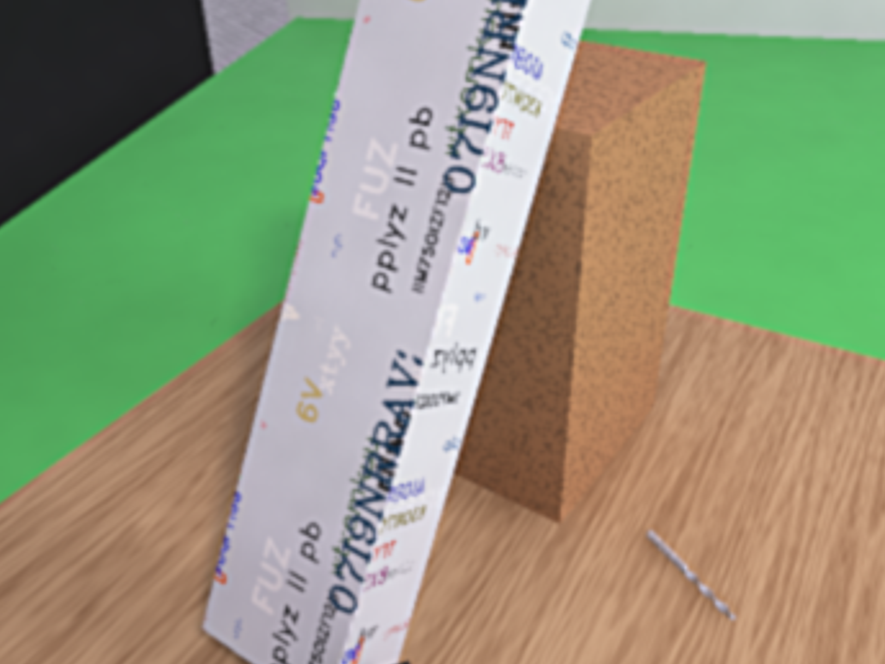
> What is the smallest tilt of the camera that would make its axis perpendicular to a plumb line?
About 34 degrees.
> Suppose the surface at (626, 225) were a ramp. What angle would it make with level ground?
About 90 degrees.
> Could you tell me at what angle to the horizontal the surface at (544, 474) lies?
About 90 degrees.
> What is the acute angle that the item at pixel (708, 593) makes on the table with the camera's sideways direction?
About 62 degrees.
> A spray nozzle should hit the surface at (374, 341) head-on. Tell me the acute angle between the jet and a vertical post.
About 61 degrees.
